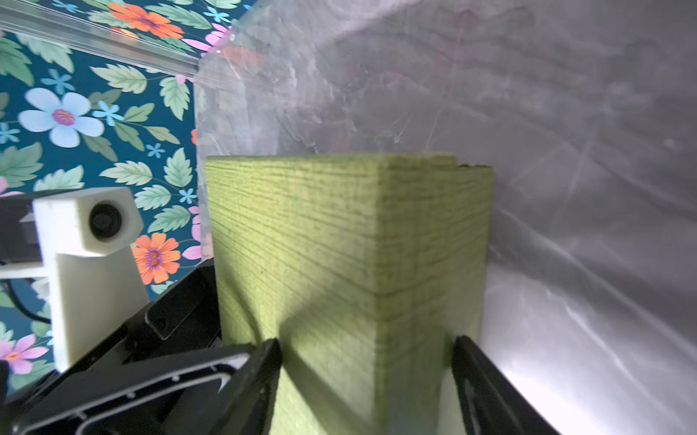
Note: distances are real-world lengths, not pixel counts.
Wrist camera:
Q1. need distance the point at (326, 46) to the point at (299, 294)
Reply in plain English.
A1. I get 192 millimeters.

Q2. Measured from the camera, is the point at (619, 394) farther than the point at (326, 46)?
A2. no

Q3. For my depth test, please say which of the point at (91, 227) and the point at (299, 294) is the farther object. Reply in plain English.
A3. The point at (91, 227) is further.

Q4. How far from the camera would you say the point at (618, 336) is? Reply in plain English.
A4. I'd say 94 millimeters.

